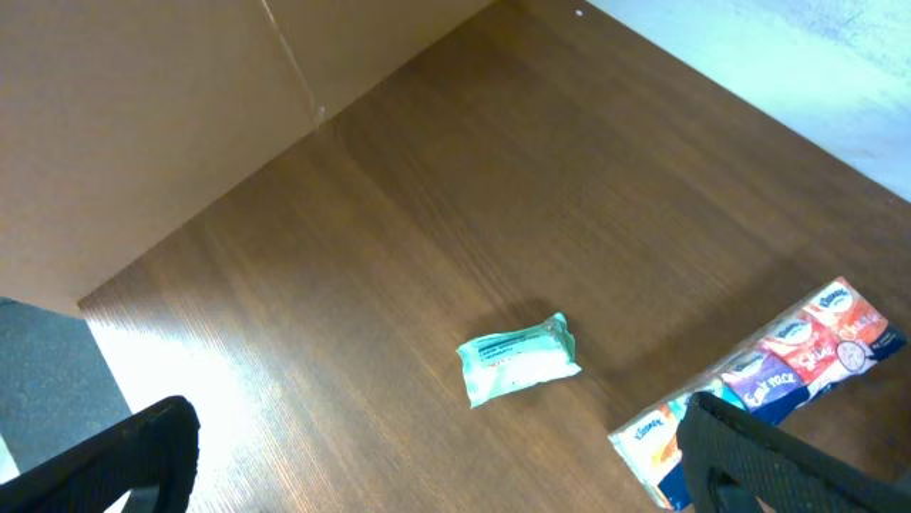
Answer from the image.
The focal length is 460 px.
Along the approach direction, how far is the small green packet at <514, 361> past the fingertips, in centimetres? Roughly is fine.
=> About 29cm.
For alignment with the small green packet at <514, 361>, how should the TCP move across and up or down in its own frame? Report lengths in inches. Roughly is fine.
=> Move the gripper 2in to the right and 9in down.
